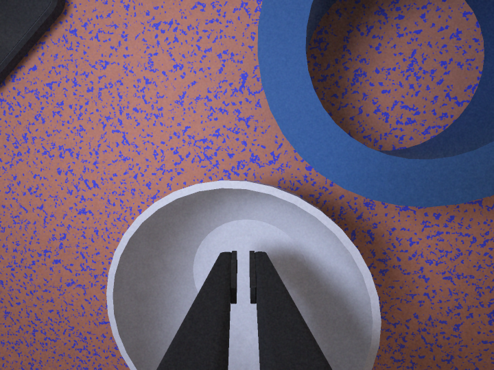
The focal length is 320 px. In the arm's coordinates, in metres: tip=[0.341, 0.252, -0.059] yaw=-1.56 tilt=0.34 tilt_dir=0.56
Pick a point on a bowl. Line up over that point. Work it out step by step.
Bowl: at (242, 223)
Where the gripper would land: (252, 239)
Error right in the image ≈ -0.005 m
Error up in the image ≈ 0.008 m
Image right, in the arm's axes = (cos(yaw), sin(yaw)) = (cos(-1.56), sin(-1.56)) = (0.011, -1.000)
Image up, in the arm's axes = (-sin(yaw), cos(yaw)) = (1.000, 0.011)
Move = error right × image right + error up × image up = -0.005 × (0.011, -1.000) + 0.008 × (1.000, 0.011) = (0.008, 0.005) m
Goal = tip + move = (0.341, 0.252) + (0.008, 0.005) = (0.349, 0.257) m
Distance to move = √(0.008² + 0.005²) = 0.009 m
Lined up before the move (within 0.02 m)? 0.009 < 0.02, so yes
